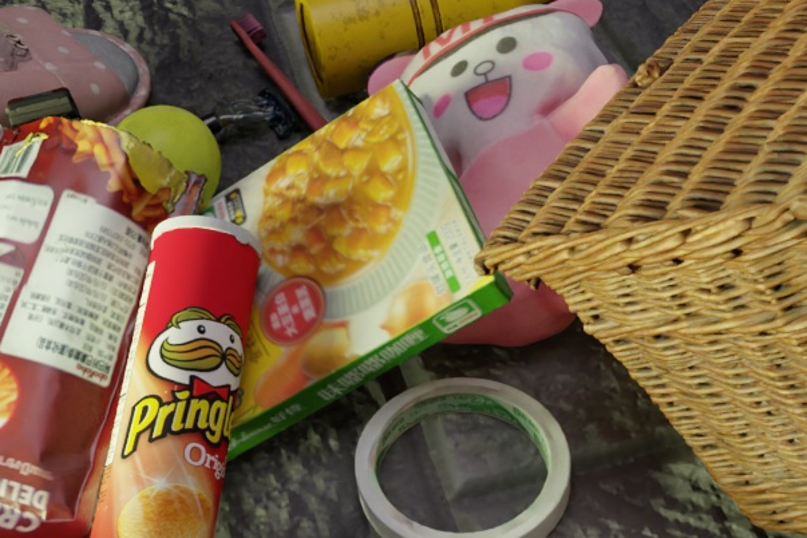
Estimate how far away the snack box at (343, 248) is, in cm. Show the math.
Endpoints: (229, 454), (511, 293)
Physical span ≈ 15.4 cm
Apparent span = √((511 − 229)² + (454 − 293)²) = 325 px
Focal length ≈ 1230 px
Depth = focal length × physical span ÷ apparent span = 1230 × 15.4 ÷ 325 = 58.3 cm
